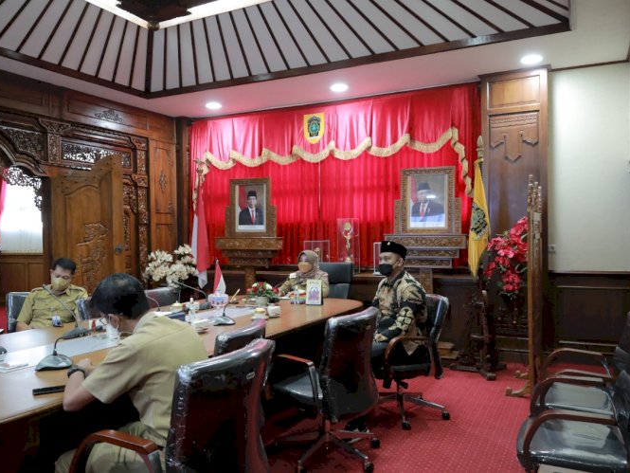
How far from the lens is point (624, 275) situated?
16.2 ft

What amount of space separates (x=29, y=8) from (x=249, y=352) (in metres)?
3.82

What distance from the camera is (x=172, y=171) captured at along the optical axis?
22.8ft

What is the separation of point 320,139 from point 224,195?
5.17ft

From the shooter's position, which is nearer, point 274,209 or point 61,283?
point 61,283

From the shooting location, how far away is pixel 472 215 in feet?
17.1

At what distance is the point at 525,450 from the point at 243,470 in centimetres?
118

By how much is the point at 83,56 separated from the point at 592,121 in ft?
16.5

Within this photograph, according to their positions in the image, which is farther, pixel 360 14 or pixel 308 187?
pixel 308 187

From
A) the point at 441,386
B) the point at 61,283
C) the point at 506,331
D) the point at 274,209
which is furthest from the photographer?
the point at 274,209

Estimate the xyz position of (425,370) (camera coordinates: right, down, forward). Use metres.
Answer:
(0.76, 0.92, 3.49)

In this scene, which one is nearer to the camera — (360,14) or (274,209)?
(360,14)

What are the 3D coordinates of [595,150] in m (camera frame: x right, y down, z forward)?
(2.78, -0.86, 5.06)

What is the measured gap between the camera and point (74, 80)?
5192mm

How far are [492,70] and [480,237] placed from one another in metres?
1.72

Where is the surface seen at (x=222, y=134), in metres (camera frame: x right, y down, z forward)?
(-1.27, -1.40, 6.86)

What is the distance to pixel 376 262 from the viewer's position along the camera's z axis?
5.99 metres

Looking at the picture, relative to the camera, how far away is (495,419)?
143 inches

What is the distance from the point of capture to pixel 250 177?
6651 millimetres

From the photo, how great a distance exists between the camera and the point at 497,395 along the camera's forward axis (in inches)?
164

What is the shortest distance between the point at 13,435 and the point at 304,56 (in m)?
4.16

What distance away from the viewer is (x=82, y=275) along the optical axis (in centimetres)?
533

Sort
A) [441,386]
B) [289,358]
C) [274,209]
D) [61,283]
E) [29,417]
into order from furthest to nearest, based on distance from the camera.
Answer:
[274,209] → [441,386] → [61,283] → [289,358] → [29,417]
